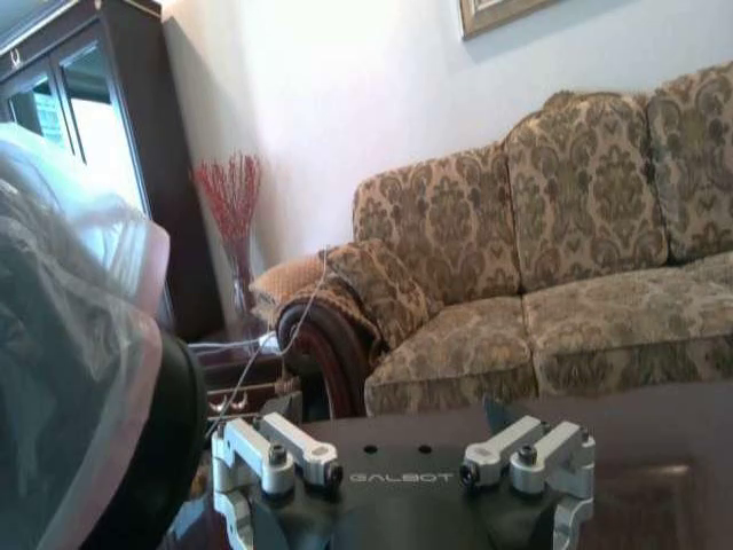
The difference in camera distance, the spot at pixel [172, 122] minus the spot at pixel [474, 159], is 0.70 m.
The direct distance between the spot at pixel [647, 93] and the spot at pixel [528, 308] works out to 0.85 m.
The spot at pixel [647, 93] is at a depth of 1.50 m.
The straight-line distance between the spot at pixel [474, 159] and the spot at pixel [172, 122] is 1.91 m.
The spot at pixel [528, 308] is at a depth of 1.36 m.
